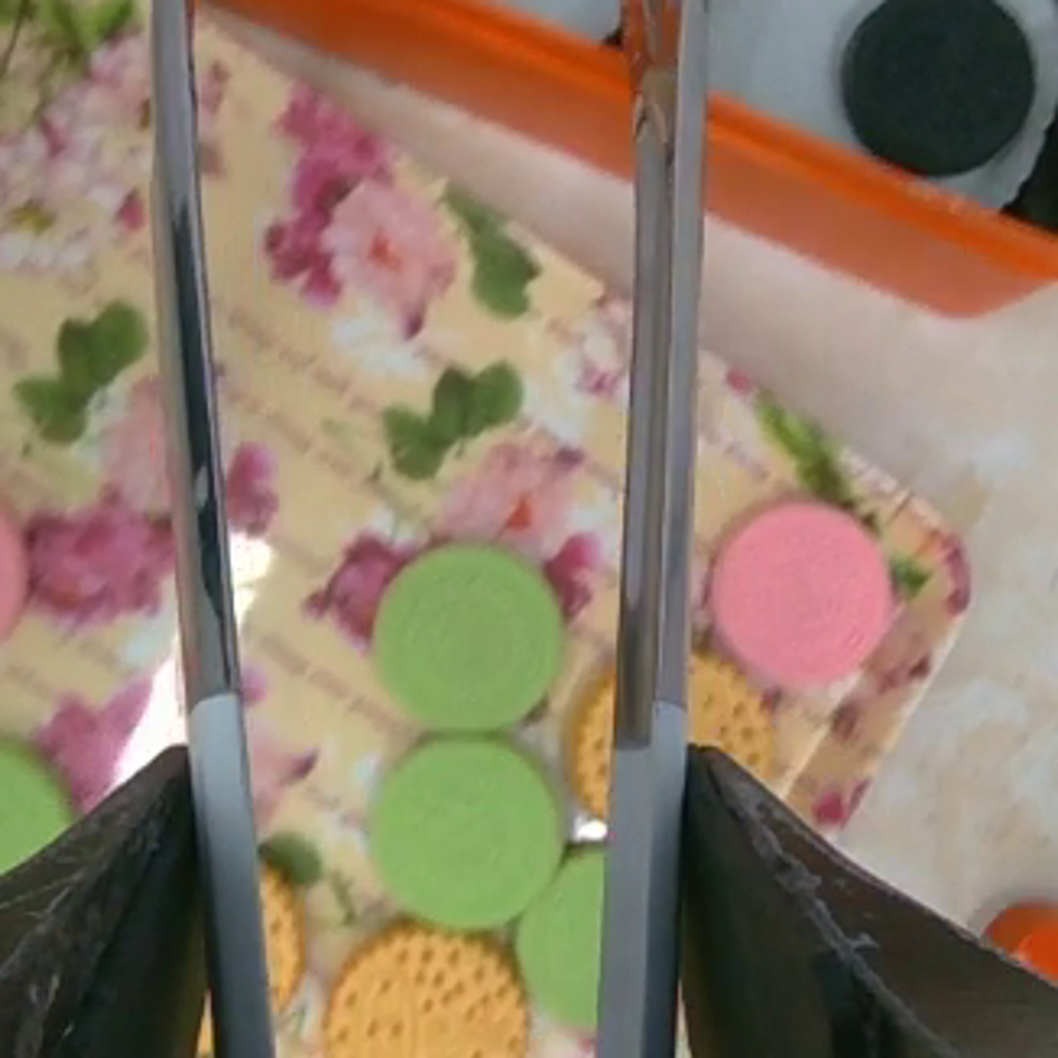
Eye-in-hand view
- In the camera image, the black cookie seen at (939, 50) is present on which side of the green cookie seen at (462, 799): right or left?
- Right.
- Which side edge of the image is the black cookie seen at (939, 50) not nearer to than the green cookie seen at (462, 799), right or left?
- Left.
